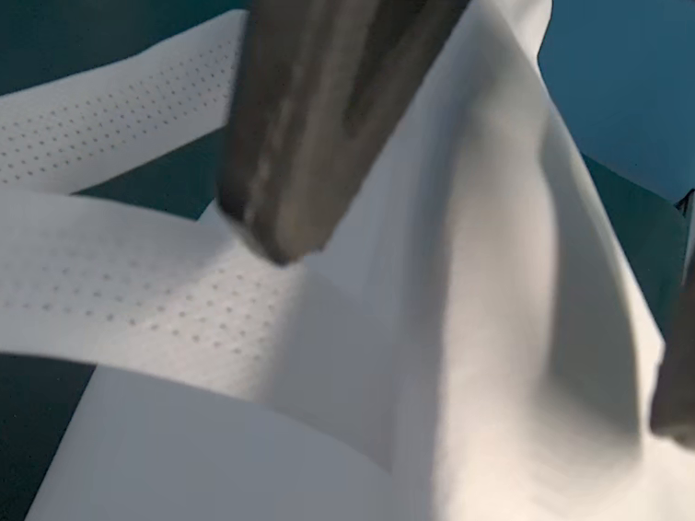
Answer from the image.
measured depth of the point at x=434, y=365:
2.6 in
sensor-to-point at x=295, y=121 distance:
2.4 in
d(the point at x=341, y=35, the point at x=177, y=331):
1.5 in
the point at x=327, y=68 distance from lens:
2.3 in
point-to-point distance the point at x=327, y=68–the point at x=295, y=121:
0.2 in
range to the point at x=341, y=35:
2.3 in
the point at x=177, y=331 distance from lens:
3.0 in
